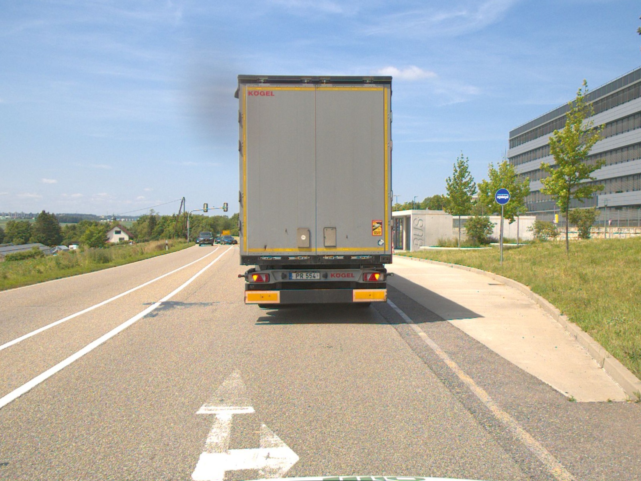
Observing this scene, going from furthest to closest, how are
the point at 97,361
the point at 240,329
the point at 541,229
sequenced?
1. the point at 541,229
2. the point at 240,329
3. the point at 97,361

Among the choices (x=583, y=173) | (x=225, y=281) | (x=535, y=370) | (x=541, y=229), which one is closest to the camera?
(x=535, y=370)

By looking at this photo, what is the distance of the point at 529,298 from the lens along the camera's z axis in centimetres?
1535

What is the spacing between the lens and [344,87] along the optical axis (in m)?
10.5

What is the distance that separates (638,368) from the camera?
21.6ft

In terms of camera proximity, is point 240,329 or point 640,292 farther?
point 640,292

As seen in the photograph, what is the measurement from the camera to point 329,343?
908 centimetres

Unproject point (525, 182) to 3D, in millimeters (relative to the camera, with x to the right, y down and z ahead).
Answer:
(11088, -2998, 34718)

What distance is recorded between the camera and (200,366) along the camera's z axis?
757 centimetres

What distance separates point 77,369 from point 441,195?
37.6 m

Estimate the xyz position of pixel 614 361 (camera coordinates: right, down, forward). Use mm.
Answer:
(3295, 1290, 7152)

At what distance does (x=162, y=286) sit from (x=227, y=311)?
6.70 metres

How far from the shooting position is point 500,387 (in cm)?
643

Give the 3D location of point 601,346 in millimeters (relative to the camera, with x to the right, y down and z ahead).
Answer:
(3499, 1258, 7977)

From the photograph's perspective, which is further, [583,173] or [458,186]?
[458,186]

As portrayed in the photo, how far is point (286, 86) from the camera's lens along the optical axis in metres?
10.4

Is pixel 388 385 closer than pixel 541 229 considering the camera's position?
Yes

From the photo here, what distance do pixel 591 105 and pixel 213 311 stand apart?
18.5 metres

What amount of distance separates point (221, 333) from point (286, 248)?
5.37 feet

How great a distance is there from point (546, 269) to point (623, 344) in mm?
12329

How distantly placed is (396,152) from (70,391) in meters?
6.16

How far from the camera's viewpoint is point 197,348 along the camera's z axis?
8.68m

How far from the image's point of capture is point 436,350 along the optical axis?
8510 mm
